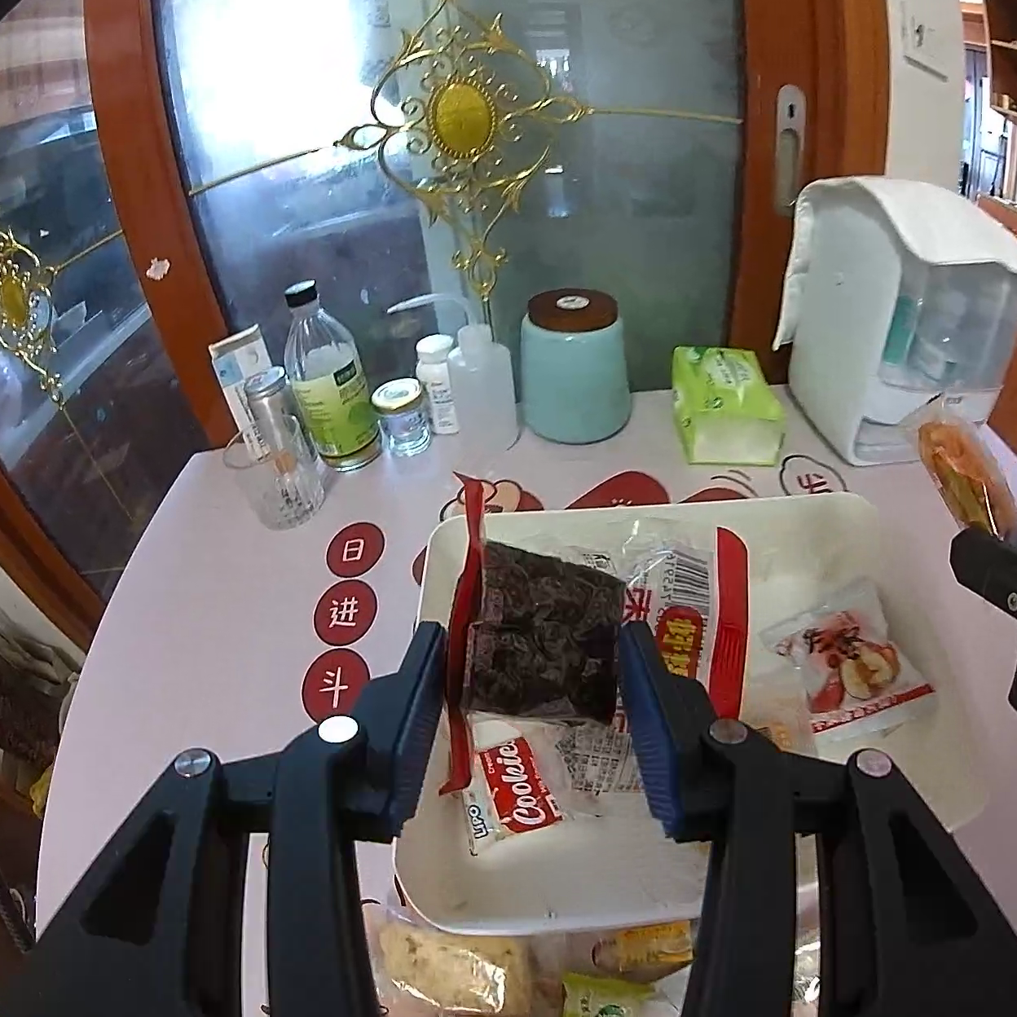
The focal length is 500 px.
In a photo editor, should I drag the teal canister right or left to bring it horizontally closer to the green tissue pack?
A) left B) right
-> B
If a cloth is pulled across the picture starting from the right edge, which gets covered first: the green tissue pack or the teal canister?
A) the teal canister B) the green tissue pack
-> B
